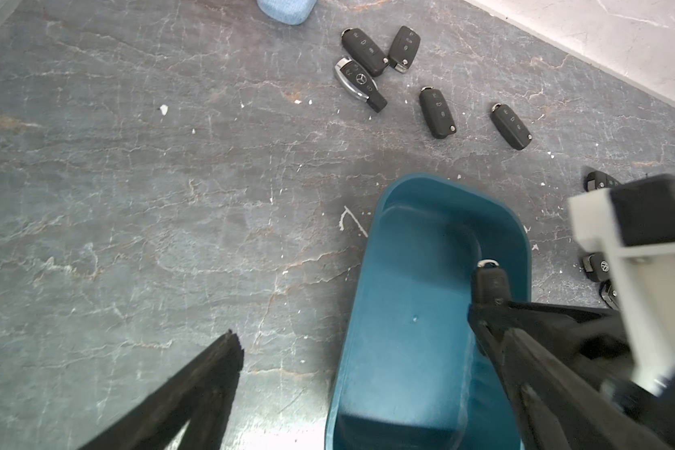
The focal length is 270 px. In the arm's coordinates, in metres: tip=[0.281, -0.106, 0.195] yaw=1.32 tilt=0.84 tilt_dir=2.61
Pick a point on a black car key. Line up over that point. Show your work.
Black car key: at (360, 46)
Going straight down, the gripper lands at: (315, 317)
Offset right in the image ≈ 0.032 m
Offset up in the image ≈ 0.293 m
Image right, in the arm's axes = (cos(yaw), sin(yaw)) = (cos(1.32), sin(1.32)) = (0.248, 0.969)
Image up, in the arm's axes = (-sin(yaw), cos(yaw)) = (-0.969, 0.248)
Move = offset right × image right + offset up × image up = 0.032 × (0.248, 0.969) + 0.293 × (-0.969, 0.248) = (-0.276, 0.104) m
Target = tip + move = (0.281, -0.106) + (-0.276, 0.104) = (0.005, -0.002) m
Distance to move = √((-0.276)² + 0.104²) = 0.295 m
Lined up already (within 0.02 m)? 0.295 ≥ 0.02, so no
